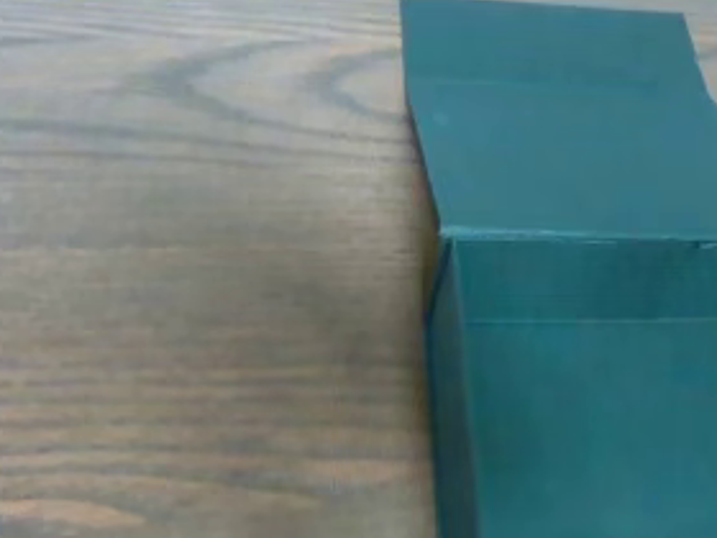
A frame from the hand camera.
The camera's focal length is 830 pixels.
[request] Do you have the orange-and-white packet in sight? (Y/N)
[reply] N
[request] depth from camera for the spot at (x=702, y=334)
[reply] around 17.0 inches
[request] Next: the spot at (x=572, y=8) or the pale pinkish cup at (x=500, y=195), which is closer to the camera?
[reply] no pale pinkish cup visible
